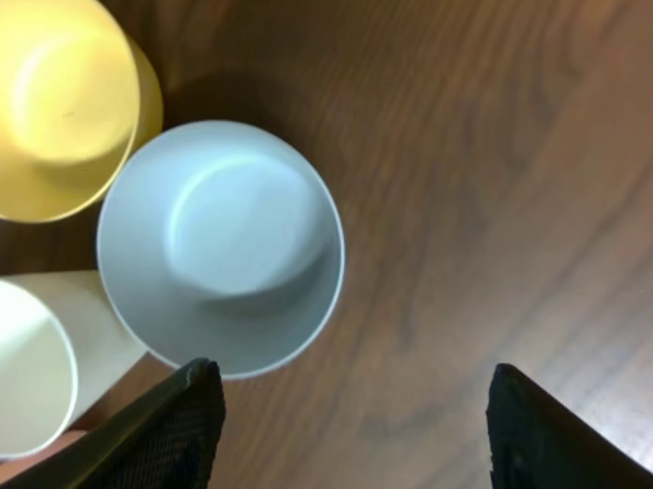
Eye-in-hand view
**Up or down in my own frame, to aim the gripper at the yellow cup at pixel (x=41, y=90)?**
up

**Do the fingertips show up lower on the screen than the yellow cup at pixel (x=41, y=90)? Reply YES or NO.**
YES

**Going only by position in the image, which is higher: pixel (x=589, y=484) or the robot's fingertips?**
the robot's fingertips

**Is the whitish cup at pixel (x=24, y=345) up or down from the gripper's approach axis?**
down

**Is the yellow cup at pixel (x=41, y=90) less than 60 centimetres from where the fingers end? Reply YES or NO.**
YES

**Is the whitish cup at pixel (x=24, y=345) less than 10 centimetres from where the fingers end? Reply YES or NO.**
NO

